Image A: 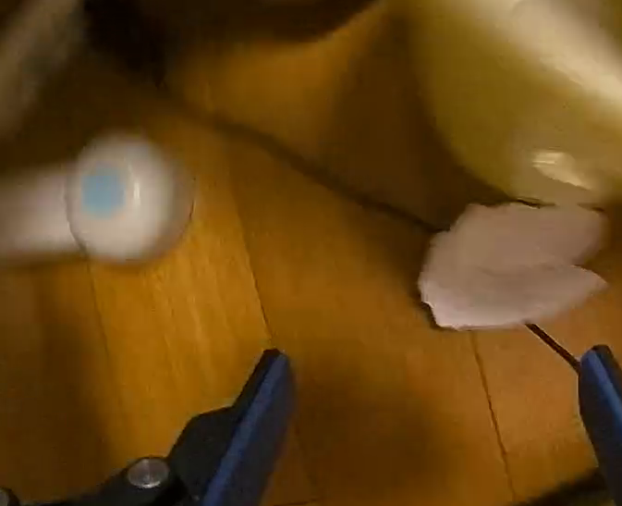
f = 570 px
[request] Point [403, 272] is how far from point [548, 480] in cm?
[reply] 11.6 cm
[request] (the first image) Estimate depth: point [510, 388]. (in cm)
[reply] 23.1 cm
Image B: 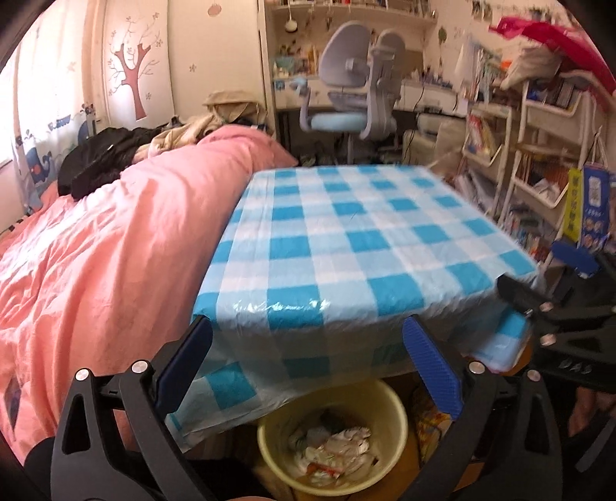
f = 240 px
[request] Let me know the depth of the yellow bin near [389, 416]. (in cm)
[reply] 30.2 cm
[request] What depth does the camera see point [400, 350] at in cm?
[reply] 27.0 cm
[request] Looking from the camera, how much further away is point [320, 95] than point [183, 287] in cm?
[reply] 94.0 cm
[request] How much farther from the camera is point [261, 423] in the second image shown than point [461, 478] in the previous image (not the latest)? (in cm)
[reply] 4.1 cm
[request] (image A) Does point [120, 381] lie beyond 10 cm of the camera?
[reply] Yes
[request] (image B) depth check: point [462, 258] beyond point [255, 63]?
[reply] No
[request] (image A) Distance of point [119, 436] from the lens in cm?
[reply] 24.9 cm
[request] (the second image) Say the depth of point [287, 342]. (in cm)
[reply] 24.9 cm
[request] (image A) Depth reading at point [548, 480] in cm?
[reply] 22.6 cm
